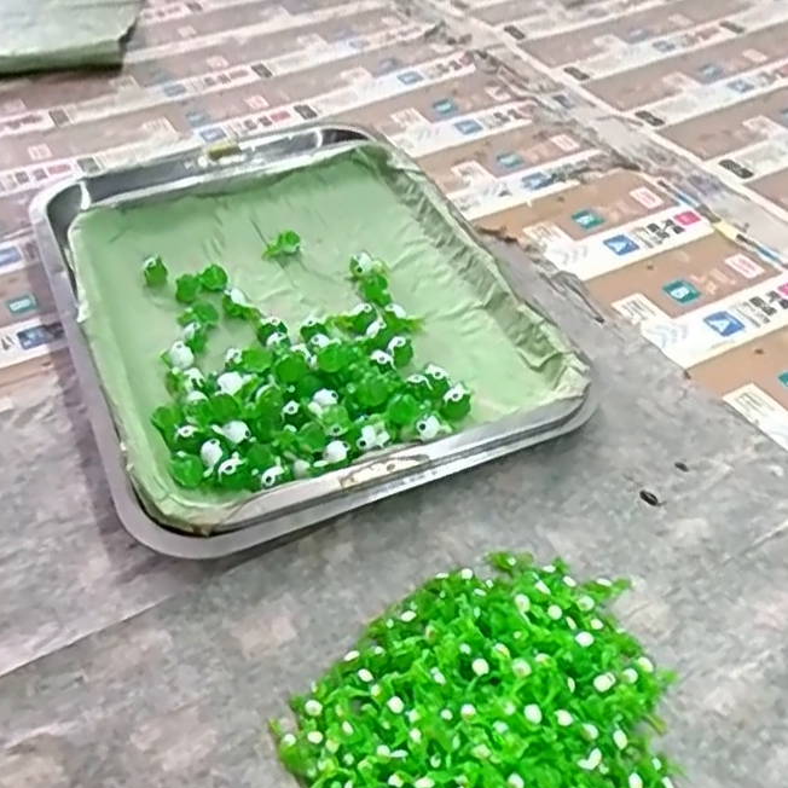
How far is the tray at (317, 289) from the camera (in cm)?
50.3
